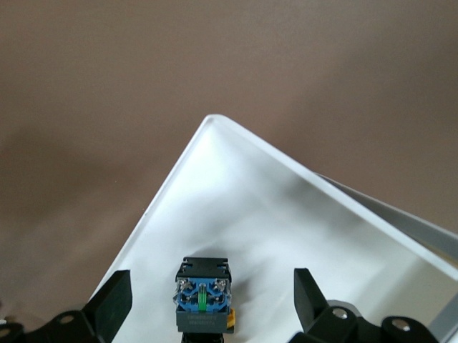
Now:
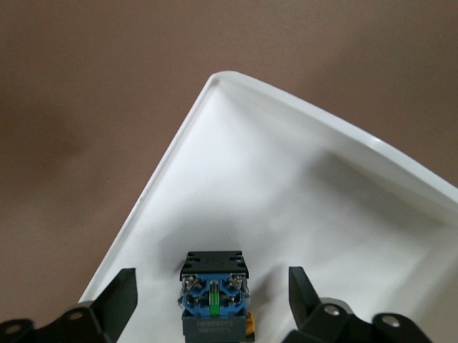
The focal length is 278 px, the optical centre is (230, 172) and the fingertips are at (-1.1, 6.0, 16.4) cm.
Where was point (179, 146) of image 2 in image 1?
[178, 171]
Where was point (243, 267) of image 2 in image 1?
[227, 274]
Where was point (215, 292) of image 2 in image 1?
[203, 292]
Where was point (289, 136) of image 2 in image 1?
[270, 166]
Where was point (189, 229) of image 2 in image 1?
[185, 238]
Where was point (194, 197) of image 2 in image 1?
[189, 213]
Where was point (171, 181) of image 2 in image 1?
[171, 200]
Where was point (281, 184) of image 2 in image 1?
[263, 205]
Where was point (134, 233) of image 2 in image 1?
[139, 240]
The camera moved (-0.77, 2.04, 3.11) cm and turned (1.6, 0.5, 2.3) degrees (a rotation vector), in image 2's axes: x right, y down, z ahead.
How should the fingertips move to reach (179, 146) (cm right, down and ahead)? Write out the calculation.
Match in image 1: (178, 171)
Lens distortion: small
Corrected for the turn = (178, 171) rotated by (-1.6, -0.5, -2.3) degrees = (176, 181)
Shift in y = 181 - 146 = 35 px
Pixels from centre = 181 - 172 = 9 px
Depth = (focal length · move down - pixels from centre · move ahead) / shift = (278 · 2.04 - 9 · 3.11) / 35 = (567.12 - 27.99) / 35 = 539.13 / 35 = 15.4 cm
Right of the camera = (x - centre x) · depth / focal length = (179 - 230) · 15.4 / 278 = -2.8 cm
Down from the camera = (y - centre y) · depth / focal length = (146 - 172) · 15.4 / 278 = -1.4 cm
From the fingertips = (right, down, depth) - fingertips = (-2.8, -1.4, 15.4) - (-1.1, 6.0, 16.4) = (-1.7, -7.4, -1.0) cm
Between the fingers? no
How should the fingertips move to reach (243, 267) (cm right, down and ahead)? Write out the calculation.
Match in image 1: (227, 274)
Lens distortion: small
Corrected for the turn = (227, 274) rotated by (-1.6, -0.5, -2.3) degrees = (229, 283)
Shift in y = 283 - 267 = 16 px
Pixels from centre = 283 - 172 = 111 px
Depth = (focal length · move down - pixels from centre · move ahead) / shift = (278 · 2.04 - 111 · 3.11) / 16 = (567.12 - 345.21) / 16 = 221.91 / 16 = 13.9 cm
Right of the camera = (x - centre x) · depth / focal length = (243 - 230) · 13.9 / 278 = 0.7 cm
Down from the camera = (y - centre y) · depth / focal length = (267 - 172) · 13.9 / 278 = 4.8 cm
From the fingertips = (right, down, depth) - fingertips = (0.7, 4.8, 13.9) - (-1.1, 6.0, 16.4) = (1.8, -1.2, -2.5) cm
Between the fingers? maybe
